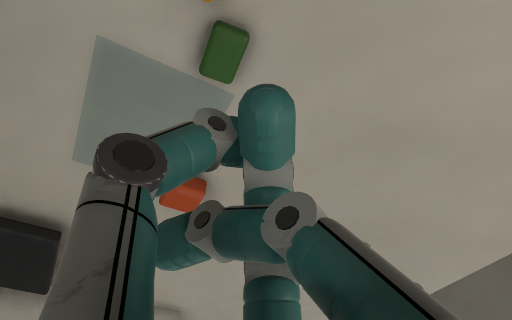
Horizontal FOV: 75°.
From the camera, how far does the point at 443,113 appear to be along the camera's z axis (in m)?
0.371

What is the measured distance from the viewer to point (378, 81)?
0.343 metres

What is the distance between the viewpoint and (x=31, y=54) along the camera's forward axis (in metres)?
0.324

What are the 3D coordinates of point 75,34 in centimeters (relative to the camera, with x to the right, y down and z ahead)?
(-16.6, -11.6, 31.0)

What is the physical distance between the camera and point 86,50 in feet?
1.053

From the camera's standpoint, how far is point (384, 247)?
22.01 inches

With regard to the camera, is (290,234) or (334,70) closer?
(290,234)

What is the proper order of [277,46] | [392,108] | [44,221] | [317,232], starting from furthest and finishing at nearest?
[44,221]
[392,108]
[277,46]
[317,232]

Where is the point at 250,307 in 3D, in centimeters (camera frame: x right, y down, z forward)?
(-0.1, 4.0, 9.1)

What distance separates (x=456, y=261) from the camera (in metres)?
0.590

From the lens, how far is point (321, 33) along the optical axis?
30.9cm

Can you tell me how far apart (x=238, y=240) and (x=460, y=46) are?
33.0cm

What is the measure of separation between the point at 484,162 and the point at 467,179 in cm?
3.2

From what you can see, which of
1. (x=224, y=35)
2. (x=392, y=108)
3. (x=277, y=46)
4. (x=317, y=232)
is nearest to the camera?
(x=317, y=232)

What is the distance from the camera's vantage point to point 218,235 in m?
0.088

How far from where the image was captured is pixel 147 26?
0.305 meters

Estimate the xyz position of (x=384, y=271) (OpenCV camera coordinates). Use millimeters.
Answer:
(22, 19, 58)

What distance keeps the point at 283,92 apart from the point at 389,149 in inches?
14.01

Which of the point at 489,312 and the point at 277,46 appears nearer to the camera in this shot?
the point at 277,46

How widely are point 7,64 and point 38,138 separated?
0.096 meters

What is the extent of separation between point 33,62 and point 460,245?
643 mm

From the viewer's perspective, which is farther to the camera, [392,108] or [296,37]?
[392,108]

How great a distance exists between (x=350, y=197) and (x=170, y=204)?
24.5 cm
